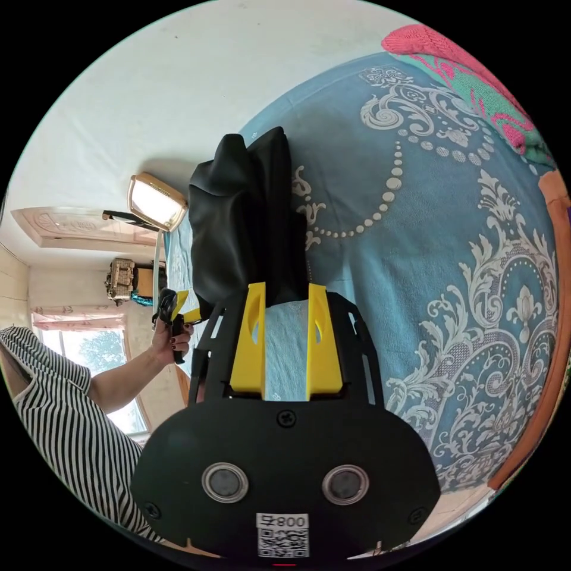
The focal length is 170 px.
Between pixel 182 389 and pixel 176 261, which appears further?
pixel 182 389

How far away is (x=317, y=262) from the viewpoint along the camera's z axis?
0.325 m

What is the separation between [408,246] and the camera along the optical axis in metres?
0.211

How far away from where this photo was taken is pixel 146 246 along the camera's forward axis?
218.3 cm

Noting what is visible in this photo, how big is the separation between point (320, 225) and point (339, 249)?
0.070 metres

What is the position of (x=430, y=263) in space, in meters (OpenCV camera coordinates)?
(0.207, -0.040, 0.189)

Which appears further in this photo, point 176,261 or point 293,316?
point 176,261

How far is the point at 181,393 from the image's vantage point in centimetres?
345.9

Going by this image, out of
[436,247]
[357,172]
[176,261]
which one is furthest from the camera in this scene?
[176,261]

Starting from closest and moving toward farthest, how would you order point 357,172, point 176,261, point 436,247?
1. point 436,247
2. point 357,172
3. point 176,261

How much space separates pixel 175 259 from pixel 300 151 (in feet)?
3.999

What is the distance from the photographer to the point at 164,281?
269.3 cm

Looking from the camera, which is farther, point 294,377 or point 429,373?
point 294,377

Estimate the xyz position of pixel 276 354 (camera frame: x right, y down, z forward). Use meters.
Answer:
(-0.030, 0.152, 0.385)

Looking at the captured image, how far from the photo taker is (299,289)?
1.073 ft

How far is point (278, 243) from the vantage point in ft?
1.020

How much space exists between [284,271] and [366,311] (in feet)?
0.548

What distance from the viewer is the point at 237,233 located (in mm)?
305

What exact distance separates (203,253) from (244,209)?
0.166 meters

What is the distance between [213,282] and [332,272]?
262mm

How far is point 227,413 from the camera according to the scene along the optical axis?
46mm

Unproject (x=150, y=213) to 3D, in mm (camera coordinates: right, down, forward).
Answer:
(-1145, -637, 1018)

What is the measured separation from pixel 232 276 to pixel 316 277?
17.3 cm
